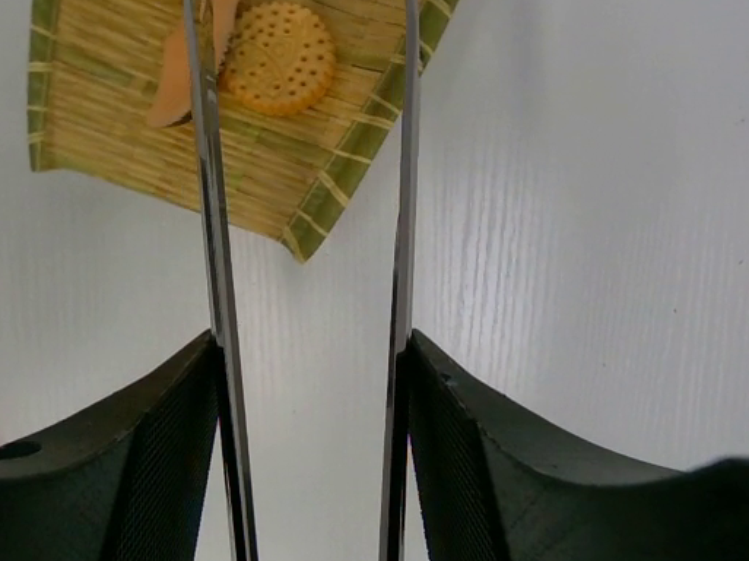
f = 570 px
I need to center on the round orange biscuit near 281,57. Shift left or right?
left

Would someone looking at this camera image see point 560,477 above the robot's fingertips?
no

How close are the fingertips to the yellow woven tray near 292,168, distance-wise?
approx. 4 in

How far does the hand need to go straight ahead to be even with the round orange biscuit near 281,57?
approx. 5 in

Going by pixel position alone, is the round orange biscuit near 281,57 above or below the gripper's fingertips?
above

